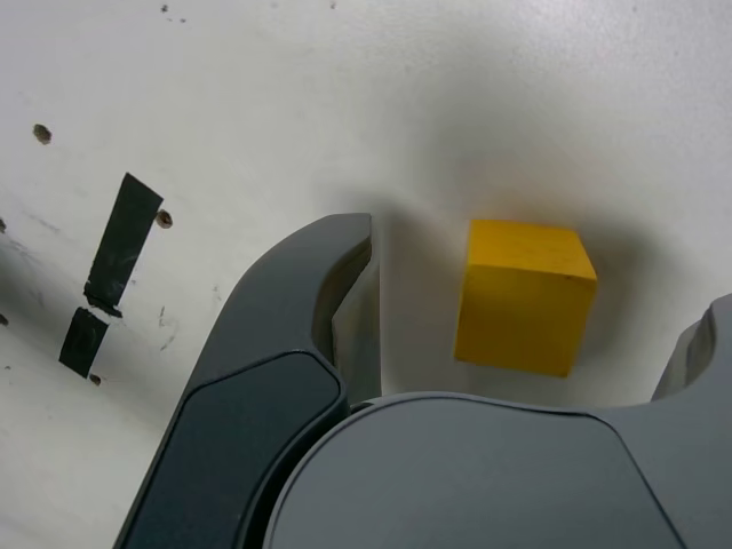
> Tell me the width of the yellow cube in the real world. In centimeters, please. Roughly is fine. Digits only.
4
